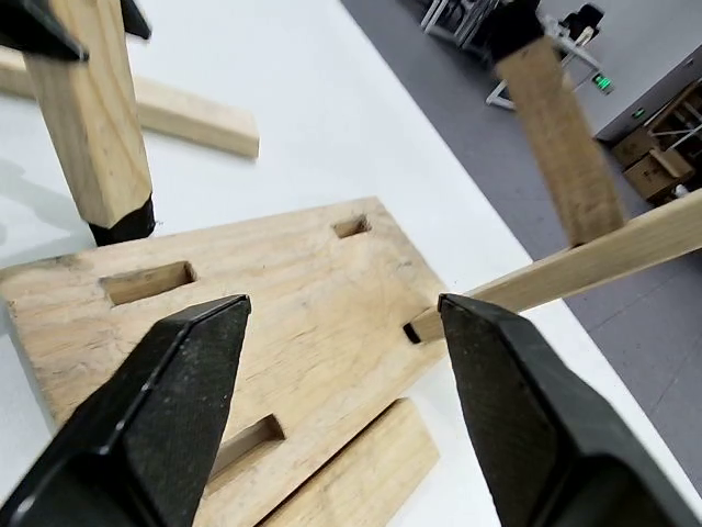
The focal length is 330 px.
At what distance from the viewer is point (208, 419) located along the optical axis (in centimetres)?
7.4

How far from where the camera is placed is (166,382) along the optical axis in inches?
2.28

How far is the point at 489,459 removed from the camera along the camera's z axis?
0.242 ft

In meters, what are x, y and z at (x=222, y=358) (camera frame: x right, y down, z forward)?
(-0.030, 0.018, 0.080)

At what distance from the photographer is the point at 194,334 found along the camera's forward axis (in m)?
0.07

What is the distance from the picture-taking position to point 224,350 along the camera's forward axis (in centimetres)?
8.1

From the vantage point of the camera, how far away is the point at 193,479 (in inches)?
2.61

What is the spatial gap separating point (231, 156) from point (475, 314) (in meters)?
0.25

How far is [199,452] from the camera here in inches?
2.72

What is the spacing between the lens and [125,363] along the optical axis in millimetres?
60

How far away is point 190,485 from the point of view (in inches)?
2.56

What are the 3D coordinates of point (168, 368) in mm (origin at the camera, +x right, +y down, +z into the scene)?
(-31, 15, 59)

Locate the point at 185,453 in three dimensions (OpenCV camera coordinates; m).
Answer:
(-0.031, 0.032, 0.064)

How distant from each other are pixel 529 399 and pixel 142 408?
6.4 cm
